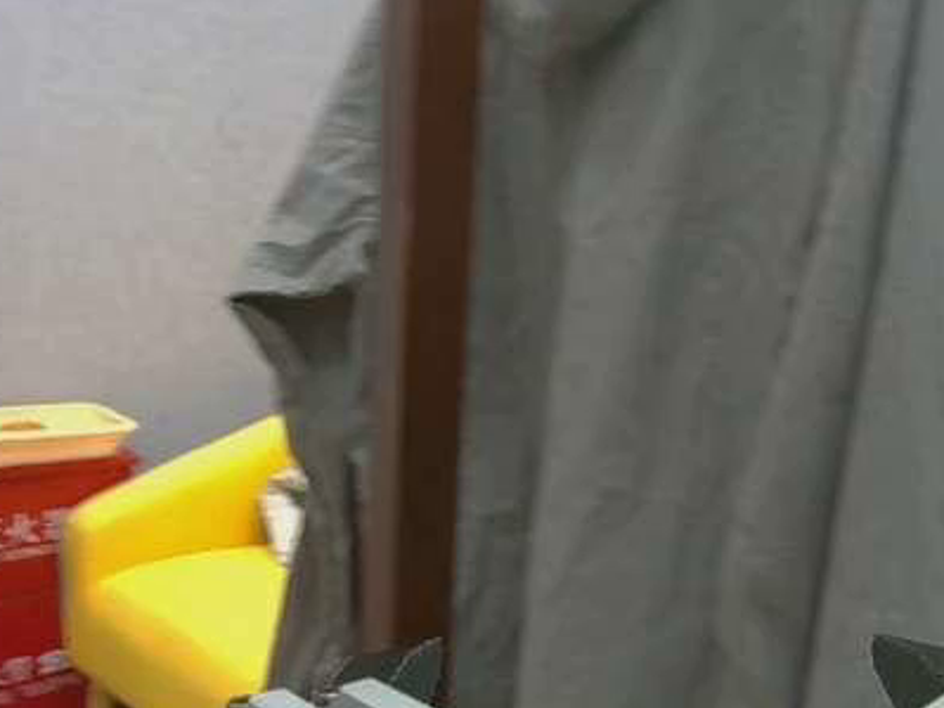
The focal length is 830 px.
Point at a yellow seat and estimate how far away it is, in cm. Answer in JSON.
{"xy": [209, 597], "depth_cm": 151.0}
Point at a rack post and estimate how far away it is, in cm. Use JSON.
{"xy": [431, 264], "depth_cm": 46.3}
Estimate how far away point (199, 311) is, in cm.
192.1
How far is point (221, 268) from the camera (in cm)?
193.6
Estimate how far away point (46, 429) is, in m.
1.52
